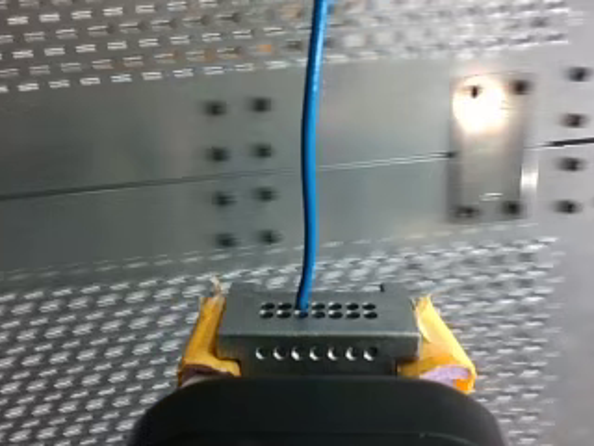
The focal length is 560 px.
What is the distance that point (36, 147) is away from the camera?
1.244 ft

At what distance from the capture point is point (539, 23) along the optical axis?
36.5cm

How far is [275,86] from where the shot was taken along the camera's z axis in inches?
14.66

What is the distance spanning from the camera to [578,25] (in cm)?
36.6

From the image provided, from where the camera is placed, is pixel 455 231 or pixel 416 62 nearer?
pixel 416 62

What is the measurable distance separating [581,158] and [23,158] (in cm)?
38.0

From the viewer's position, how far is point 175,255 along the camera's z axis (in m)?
0.397

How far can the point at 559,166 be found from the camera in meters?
0.387

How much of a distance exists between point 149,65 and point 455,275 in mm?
256

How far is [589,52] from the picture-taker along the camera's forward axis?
0.370 metres

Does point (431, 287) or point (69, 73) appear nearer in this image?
point (69, 73)

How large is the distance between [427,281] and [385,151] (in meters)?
0.101

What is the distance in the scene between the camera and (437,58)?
14.55 inches

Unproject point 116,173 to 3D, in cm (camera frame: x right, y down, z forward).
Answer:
(-12.3, -3.3, 38.4)

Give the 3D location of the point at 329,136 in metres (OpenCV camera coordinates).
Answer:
(0.022, -0.059, 0.380)

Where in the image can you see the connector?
(320, 329)

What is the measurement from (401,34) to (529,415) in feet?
0.999

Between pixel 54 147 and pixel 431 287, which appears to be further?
pixel 431 287
